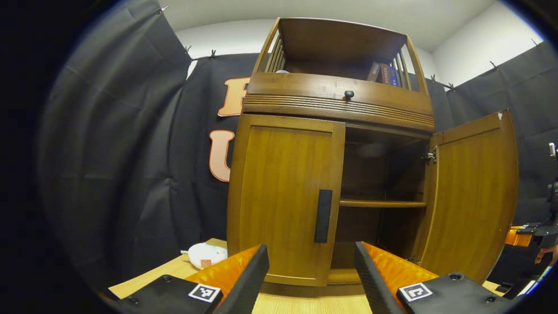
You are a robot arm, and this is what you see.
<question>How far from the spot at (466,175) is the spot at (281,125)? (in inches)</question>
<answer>About 18.3 in, straight-line.</answer>
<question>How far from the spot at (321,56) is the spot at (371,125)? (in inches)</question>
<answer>About 26.0 in, straight-line.</answer>
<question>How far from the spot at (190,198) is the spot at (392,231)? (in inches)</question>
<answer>About 43.2 in, straight-line.</answer>
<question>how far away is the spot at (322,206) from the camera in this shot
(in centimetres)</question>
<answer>Looks like 41.2 cm.</answer>
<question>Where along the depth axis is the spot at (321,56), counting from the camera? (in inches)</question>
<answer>Roughly 33.1 in.</answer>
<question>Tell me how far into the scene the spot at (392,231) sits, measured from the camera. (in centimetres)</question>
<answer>Its depth is about 55.6 cm.</answer>
